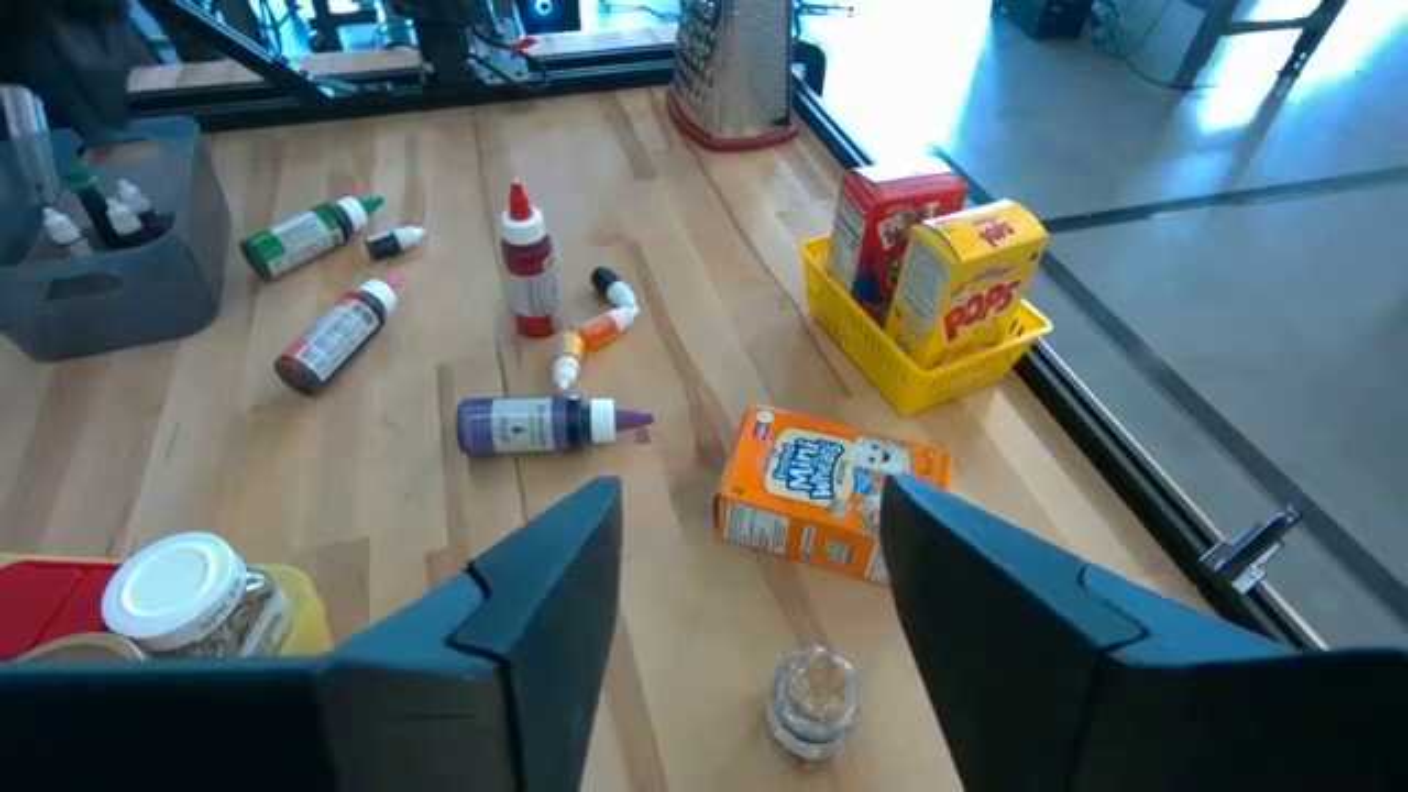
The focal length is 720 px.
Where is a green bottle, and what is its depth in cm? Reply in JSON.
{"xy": [287, 245], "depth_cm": 56.2}
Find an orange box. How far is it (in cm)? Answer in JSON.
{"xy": [808, 465], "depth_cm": 40.6}
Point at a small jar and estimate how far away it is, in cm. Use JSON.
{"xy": [199, 606], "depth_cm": 26.8}
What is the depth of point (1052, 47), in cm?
317.2
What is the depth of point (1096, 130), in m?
2.637
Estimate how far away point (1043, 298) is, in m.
1.939
